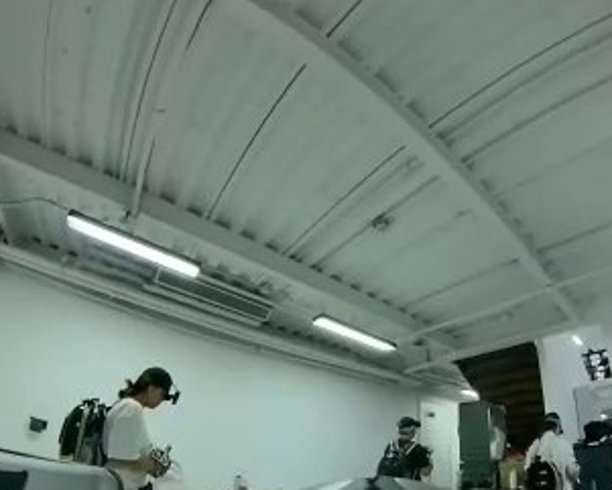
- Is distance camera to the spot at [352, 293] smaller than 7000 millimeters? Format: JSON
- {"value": true}
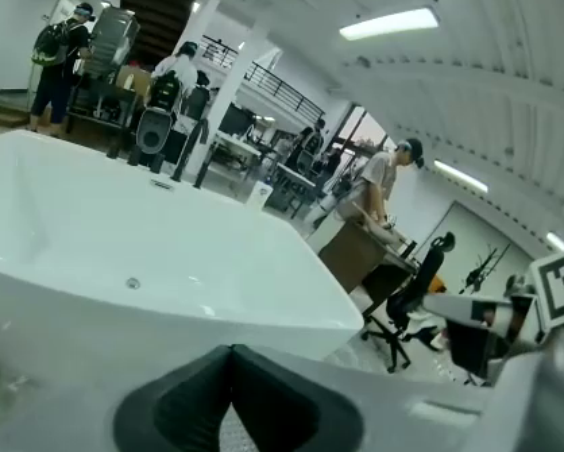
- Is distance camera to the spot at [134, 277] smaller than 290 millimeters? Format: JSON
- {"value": false}
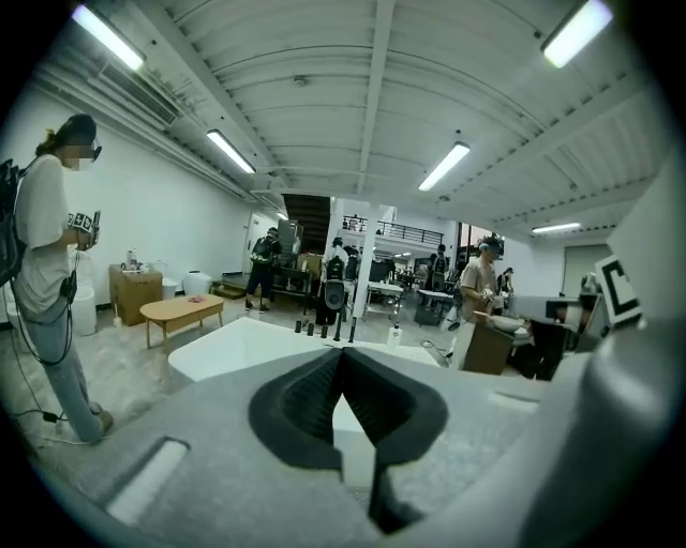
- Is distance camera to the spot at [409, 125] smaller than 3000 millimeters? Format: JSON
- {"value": true}
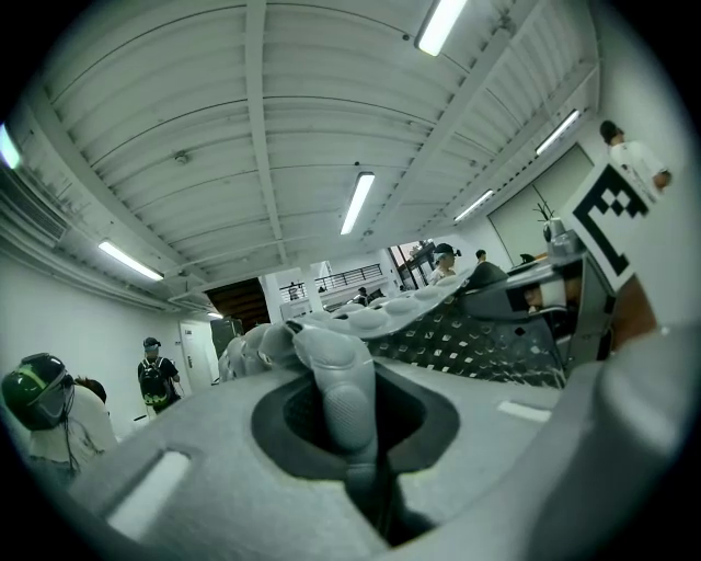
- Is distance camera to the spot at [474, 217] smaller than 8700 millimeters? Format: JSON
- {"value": true}
